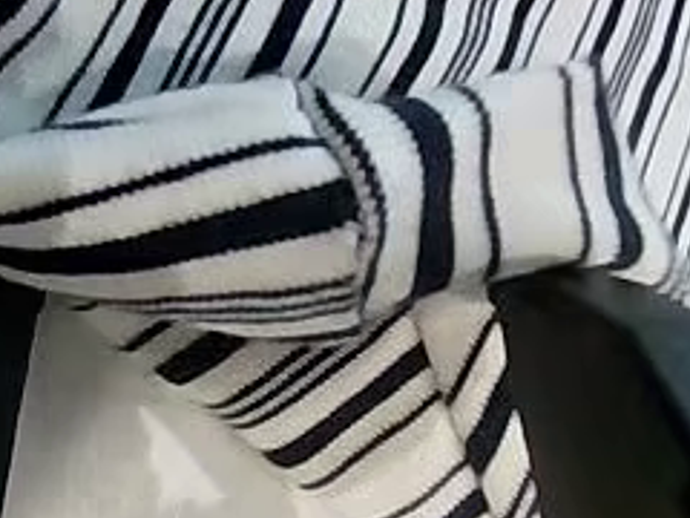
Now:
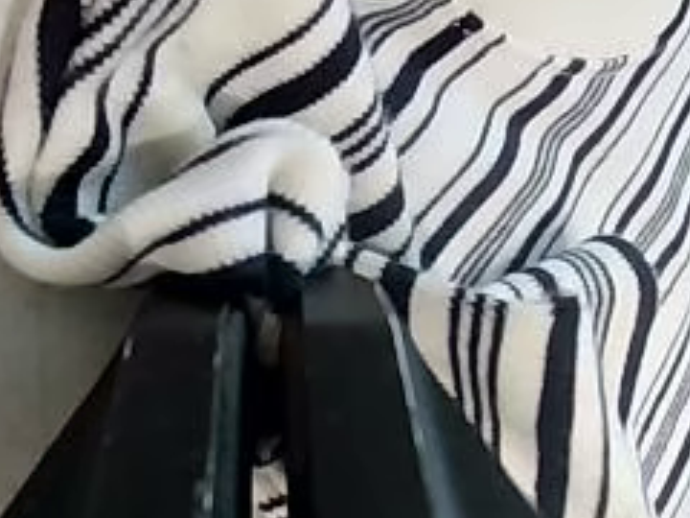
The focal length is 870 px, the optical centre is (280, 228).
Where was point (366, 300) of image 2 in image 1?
moved
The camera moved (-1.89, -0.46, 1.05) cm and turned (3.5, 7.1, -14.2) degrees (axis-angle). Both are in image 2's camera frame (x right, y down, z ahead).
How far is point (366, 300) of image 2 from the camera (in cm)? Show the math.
In image 1: it moved, so can't triangulate
Estimated depth ≈ 8.1 cm
